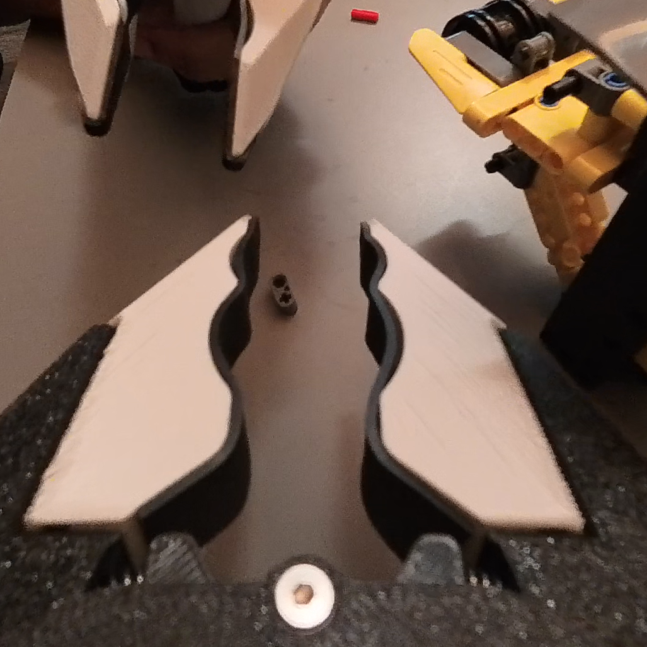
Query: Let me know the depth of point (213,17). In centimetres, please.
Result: approximately 19.8 cm
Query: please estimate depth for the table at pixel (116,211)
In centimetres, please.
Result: approximately 23.5 cm
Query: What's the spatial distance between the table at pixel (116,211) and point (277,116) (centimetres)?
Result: approximately 9.3 cm
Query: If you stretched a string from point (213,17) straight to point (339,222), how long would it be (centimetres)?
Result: approximately 10.0 cm
